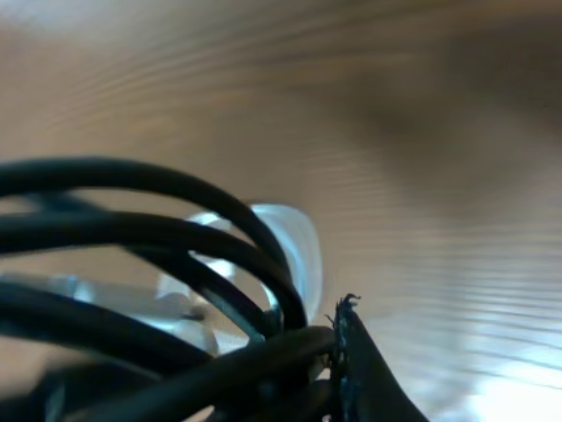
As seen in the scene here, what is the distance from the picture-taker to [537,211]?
0.612 feet

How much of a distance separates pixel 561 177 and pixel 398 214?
80mm

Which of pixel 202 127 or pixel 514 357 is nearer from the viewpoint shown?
pixel 514 357

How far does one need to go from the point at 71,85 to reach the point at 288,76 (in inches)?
15.74

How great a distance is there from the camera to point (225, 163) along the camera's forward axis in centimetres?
33.9

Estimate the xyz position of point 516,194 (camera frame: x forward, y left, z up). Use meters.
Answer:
(0.193, -0.109, 0.008)

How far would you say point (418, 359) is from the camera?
0.732 ft

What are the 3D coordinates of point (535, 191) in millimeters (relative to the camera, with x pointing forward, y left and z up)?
(188, -115, 9)

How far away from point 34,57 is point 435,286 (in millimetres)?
724

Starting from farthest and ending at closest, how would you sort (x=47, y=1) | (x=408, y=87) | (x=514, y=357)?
1. (x=47, y=1)
2. (x=408, y=87)
3. (x=514, y=357)

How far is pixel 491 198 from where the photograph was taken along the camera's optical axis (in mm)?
200

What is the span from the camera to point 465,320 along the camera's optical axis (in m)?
0.207

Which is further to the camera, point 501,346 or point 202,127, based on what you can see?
point 202,127

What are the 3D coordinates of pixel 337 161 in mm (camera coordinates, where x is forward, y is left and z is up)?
(264, -35, 31)

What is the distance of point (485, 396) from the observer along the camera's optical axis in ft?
0.653

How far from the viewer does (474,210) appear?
20.6 cm

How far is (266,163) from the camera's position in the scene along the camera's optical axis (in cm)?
30.7

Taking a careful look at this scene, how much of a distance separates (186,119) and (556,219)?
297 millimetres

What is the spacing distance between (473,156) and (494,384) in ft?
0.357

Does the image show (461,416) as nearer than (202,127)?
Yes

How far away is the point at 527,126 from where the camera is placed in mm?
191

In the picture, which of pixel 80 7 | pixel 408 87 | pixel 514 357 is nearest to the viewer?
pixel 514 357
